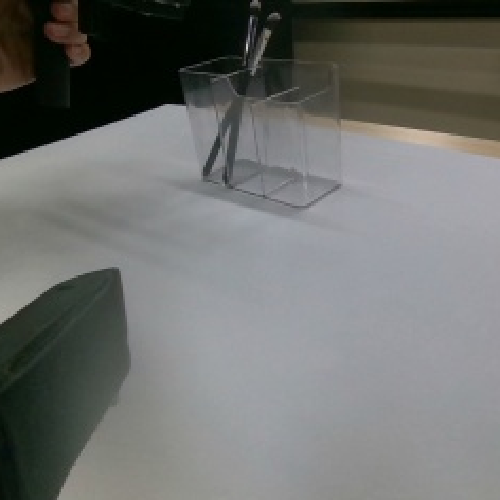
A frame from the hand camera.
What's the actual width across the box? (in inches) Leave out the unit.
5.1
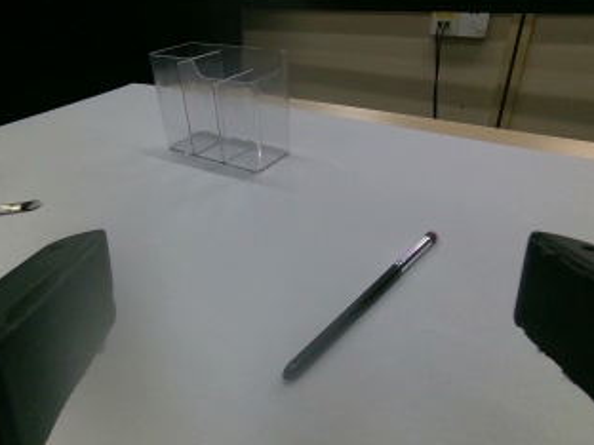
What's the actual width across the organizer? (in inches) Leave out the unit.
5.2
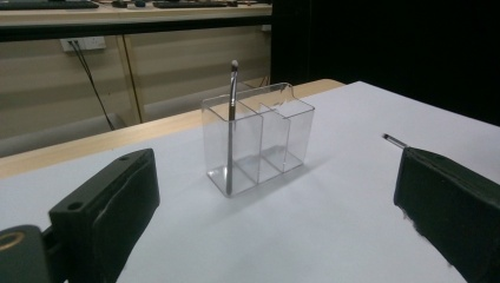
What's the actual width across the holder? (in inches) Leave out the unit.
5.3
